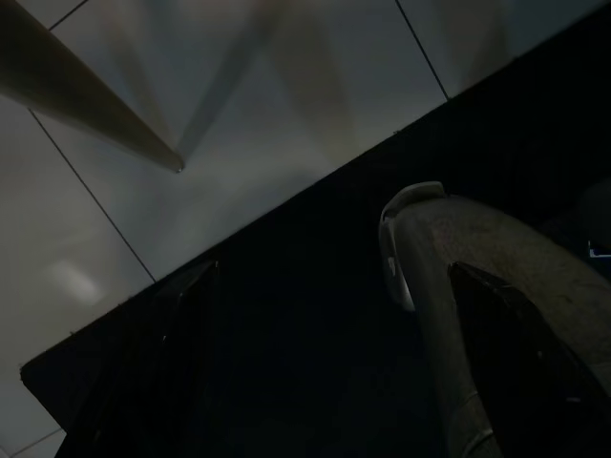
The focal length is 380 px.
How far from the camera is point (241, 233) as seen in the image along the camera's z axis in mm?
479

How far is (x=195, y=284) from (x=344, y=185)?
0.394 metres

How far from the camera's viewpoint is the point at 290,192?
1.520 ft

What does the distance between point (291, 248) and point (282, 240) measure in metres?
0.015

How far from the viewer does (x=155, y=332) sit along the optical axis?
0.245 ft

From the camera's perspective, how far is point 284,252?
1.573ft

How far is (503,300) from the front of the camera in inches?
3.29

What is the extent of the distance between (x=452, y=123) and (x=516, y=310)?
445 mm

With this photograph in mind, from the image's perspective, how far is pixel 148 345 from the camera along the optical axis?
0.072 meters

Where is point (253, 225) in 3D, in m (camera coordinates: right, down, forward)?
(-0.065, -0.005, 0.475)

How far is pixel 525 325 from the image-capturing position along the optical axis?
0.250ft

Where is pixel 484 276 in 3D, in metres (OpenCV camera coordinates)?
(0.045, 0.012, 0.096)

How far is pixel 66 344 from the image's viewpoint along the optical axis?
0.477 metres

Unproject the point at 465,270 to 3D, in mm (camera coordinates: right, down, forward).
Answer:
(43, 11, 103)

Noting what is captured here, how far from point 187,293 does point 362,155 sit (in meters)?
0.411

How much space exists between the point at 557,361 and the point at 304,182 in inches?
15.85

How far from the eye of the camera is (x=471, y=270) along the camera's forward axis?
10.2cm
